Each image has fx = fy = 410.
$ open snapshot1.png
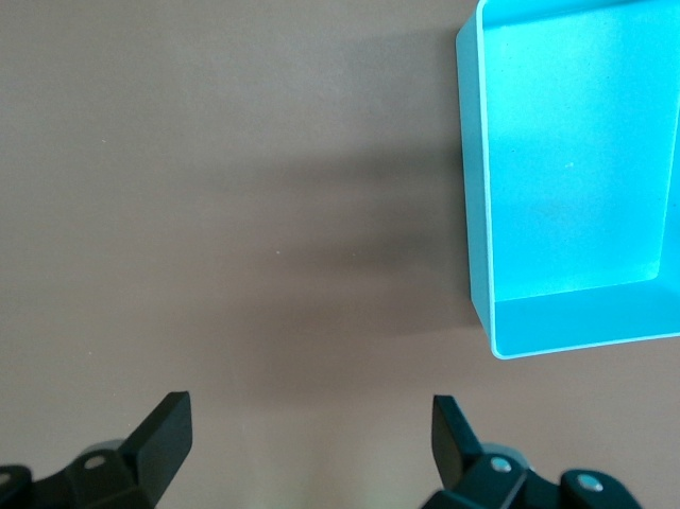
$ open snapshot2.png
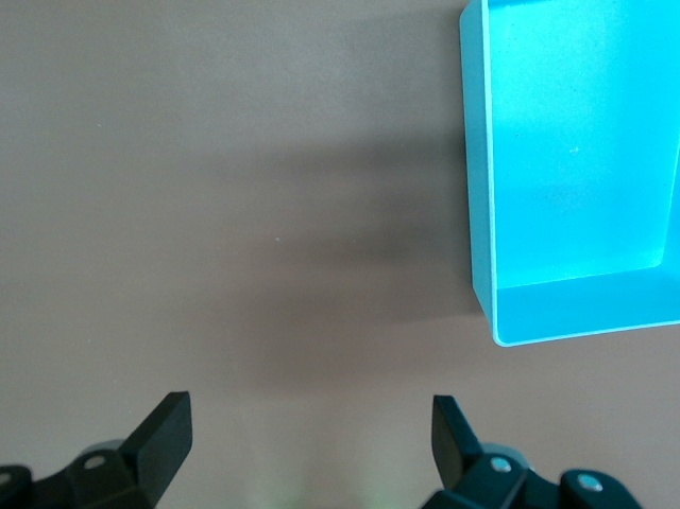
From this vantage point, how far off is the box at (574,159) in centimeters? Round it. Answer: About 43 cm
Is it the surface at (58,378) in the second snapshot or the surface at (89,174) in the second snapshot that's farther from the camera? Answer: The surface at (58,378) in the second snapshot
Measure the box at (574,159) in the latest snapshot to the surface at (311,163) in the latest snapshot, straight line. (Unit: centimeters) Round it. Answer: About 28 cm
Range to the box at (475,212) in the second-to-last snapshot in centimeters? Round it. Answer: About 41 cm
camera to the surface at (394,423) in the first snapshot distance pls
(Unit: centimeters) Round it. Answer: About 56 cm
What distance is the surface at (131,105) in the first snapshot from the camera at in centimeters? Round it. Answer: About 42 cm
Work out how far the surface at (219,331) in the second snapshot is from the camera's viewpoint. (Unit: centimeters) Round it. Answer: About 51 cm
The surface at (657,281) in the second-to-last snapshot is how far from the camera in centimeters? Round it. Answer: About 48 cm
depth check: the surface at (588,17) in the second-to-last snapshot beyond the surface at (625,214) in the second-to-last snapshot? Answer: No
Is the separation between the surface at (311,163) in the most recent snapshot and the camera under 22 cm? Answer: No
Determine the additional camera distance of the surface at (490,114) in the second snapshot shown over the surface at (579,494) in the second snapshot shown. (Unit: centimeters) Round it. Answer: About 24 cm
